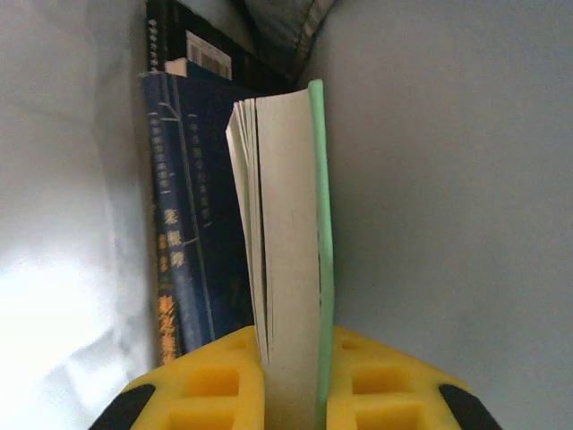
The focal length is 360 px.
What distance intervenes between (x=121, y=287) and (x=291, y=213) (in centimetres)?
15.6

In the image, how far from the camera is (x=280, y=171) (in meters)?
0.069

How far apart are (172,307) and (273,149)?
0.133 meters

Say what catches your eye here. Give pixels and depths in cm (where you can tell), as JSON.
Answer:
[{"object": "green booklet", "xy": [286, 224], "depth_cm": 6.9}, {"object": "navy blue book", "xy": [192, 233]}]

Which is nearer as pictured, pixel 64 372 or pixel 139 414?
pixel 139 414

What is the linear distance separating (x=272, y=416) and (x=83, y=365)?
0.466ft

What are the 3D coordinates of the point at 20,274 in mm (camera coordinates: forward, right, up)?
(148, -112, -24)

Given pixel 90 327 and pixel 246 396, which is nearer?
pixel 246 396

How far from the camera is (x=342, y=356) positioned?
0.244ft

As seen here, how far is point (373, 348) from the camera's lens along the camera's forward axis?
0.078m

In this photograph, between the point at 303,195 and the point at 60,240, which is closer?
the point at 303,195

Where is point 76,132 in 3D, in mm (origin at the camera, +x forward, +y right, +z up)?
(175, -104, 42)

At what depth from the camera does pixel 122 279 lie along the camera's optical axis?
191mm

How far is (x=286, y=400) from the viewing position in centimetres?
6.7

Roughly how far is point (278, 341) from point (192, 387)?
0.065 ft

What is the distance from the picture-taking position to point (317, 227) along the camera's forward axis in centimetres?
6.7

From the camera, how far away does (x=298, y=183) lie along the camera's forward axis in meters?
0.068

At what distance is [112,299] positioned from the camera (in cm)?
18.5
